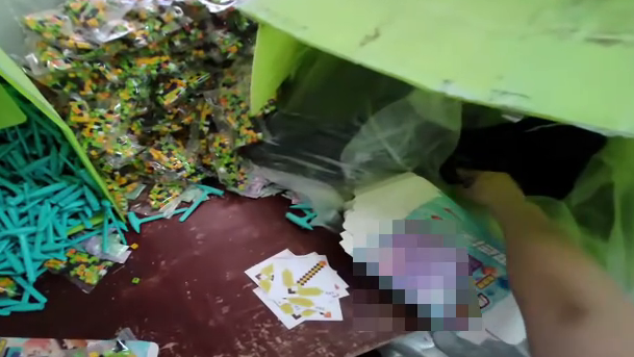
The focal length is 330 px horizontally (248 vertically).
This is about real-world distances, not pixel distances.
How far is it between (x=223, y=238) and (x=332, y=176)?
239 mm

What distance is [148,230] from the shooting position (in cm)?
53.7

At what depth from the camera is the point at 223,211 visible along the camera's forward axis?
592mm

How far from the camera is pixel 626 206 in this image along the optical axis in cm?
56.5

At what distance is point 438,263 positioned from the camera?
1.663 feet

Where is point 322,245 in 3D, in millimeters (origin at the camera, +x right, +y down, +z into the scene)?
(8, 149, 558)

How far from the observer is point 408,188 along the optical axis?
601 mm

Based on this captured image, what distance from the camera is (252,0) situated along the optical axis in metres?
0.423

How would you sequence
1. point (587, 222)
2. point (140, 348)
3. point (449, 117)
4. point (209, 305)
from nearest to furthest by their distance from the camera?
point (140, 348)
point (209, 305)
point (449, 117)
point (587, 222)

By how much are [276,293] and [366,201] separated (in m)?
0.246

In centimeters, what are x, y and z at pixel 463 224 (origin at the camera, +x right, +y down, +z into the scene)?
(21.0, 9.5, 55.3)

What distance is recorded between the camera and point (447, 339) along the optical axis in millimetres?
571

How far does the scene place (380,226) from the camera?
1.748ft

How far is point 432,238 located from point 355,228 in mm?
106

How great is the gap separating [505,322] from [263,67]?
1.797 ft

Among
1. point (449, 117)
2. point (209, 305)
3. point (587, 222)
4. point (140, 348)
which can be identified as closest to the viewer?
point (140, 348)

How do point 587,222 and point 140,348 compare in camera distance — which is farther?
point 587,222

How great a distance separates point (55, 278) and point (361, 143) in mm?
582

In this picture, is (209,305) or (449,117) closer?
(209,305)

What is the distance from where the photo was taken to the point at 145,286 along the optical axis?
0.457m

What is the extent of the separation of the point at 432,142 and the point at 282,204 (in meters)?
0.275

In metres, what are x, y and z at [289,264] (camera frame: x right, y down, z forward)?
(-0.043, 0.184, 0.521)
